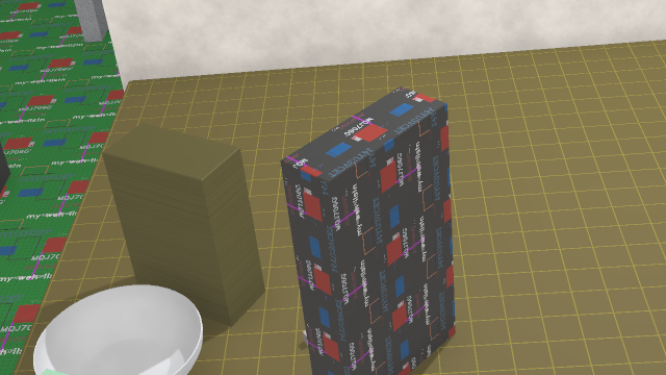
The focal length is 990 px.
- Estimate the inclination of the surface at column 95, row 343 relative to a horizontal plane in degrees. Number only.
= 25
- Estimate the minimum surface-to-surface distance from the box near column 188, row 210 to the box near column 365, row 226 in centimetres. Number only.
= 12.7
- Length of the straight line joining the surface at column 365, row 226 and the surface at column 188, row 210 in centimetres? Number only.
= 21.0
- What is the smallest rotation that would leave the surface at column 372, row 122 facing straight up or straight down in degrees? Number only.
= 0
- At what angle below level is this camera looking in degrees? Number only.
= 34
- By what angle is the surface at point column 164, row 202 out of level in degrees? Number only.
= 90
